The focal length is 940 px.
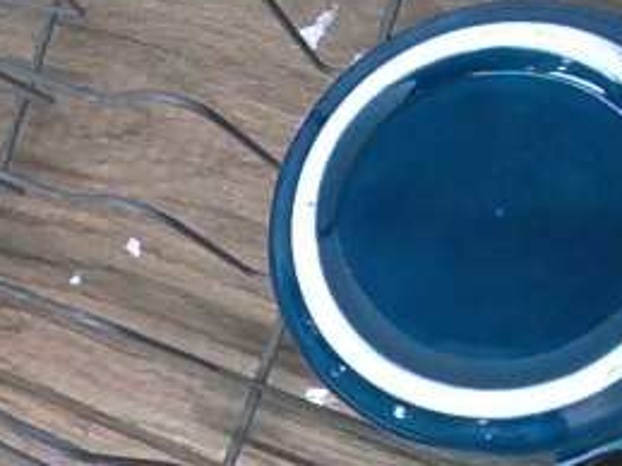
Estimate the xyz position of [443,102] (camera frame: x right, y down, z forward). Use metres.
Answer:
(0.023, -0.023, 0.178)

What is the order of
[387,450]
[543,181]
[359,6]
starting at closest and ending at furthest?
1. [543,181]
2. [387,450]
3. [359,6]

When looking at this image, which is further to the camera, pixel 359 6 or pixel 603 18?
pixel 359 6

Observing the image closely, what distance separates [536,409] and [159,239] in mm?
165

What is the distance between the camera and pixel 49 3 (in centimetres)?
32.8

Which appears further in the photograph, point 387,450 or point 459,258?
point 387,450

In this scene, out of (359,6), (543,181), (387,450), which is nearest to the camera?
(543,181)

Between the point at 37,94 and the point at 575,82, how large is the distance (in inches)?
7.34

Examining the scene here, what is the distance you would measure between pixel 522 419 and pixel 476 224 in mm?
35

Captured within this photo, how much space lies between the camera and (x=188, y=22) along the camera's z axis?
0.313 metres

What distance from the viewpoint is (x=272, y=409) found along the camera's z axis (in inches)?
11.04

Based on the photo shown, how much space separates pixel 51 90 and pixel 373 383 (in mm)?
198

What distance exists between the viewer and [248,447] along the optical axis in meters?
0.280

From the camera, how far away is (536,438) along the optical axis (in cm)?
16.3

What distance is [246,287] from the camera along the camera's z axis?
0.951ft

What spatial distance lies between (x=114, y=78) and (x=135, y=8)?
24 millimetres

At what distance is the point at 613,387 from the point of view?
0.525 ft

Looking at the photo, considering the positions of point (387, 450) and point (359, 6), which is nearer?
point (387, 450)

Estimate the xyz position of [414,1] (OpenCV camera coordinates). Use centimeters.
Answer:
(2.9, -6.7, 29.5)

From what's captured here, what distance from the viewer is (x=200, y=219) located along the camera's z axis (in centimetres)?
29.8

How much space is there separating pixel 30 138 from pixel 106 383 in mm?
91

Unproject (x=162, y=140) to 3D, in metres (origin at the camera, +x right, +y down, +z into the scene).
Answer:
(-0.049, -0.030, 0.307)

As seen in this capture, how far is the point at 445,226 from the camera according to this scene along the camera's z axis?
0.572ft
